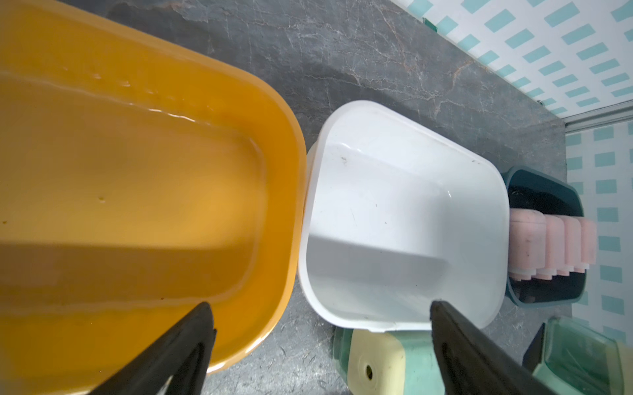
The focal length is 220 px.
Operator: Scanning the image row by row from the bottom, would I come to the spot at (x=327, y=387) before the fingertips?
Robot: yes
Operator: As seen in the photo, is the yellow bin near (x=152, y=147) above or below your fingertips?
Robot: above
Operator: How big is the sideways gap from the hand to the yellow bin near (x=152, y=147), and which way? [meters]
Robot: left by 0.123 meters
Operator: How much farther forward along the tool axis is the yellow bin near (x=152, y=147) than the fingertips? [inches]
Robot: 3.9 inches
